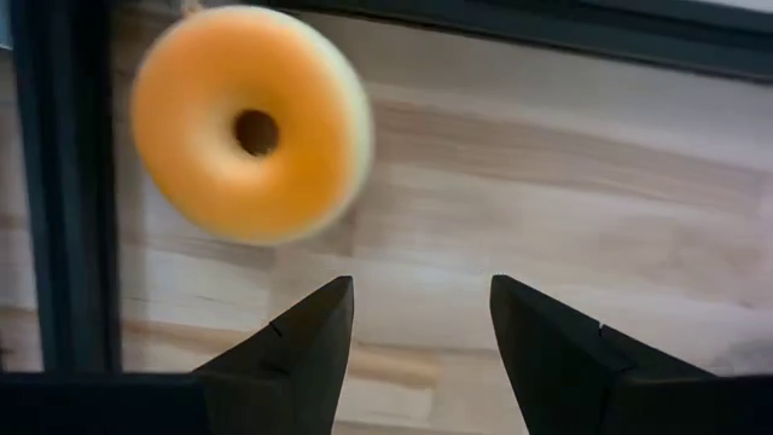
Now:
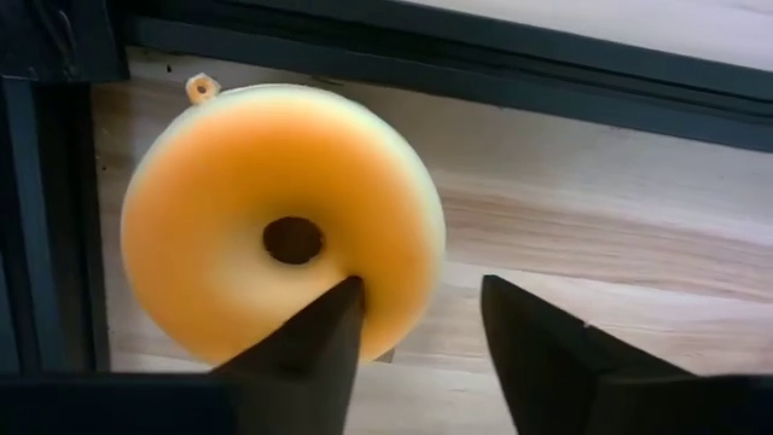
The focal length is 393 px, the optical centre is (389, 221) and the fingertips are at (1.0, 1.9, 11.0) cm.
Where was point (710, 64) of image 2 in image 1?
out of view
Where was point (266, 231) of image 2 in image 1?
[238, 119]
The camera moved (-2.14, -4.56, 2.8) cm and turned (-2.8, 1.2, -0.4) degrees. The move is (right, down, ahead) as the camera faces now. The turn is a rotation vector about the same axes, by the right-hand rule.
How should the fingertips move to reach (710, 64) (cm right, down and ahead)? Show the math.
Match in image 1: out of view, so can't triangulate
Estimated depth ≈ 9.5 cm
Right of the camera = (x − centre x) × depth / focal length = (710 − 389) × 9.5 / 393 = 7.8 cm
Down from the camera = (y − centre y) × depth / focal length = (64 − 221) × 9.5 / 393 = -3.8 cm
From the fingertips = (right, down, depth) − fingertips = (7.8, -3.8, 9.5) − (1.0, 1.9, 11.0) = (6.8, -5.7, -1.5) cm
Is that point where the fingertips would close? no
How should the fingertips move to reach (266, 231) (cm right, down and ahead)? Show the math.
Match in image 1: (238, 119)
Lens distortion: small
Corrected for the turn = (238, 119) rotated by (2.8, -1.2, 0.4) degrees = (227, 96)
Disparity in y = 96 − 231 = -135 px
Pixels from centre = 96 − 221 = -125 px
Depth = (focal length × move down − pixels from centre × move ahead) / disparity = (393 × (-4.56) − (-125) × 2.8) / (-135) = (-1792.08 − (-350)) / (-135) = -1442.08 / (-135) = 10.7 cm
Right of the camera = (x − centre x) × depth / focal length = (266 − 389) × 10.7 / 393 = -3.3 cm
Down from the camera = (y − centre y) × depth / focal length = (231 − 221) × 10.7 / 393 = 0.3 cm
From the fingertips = (right, down, depth) − fingertips = (-3.3, 0.3, 10.7) − (1.0, 1.9, 11.0) = (-4.3, -1.6, -0.3) cm
Is that point where the fingertips would close? maybe
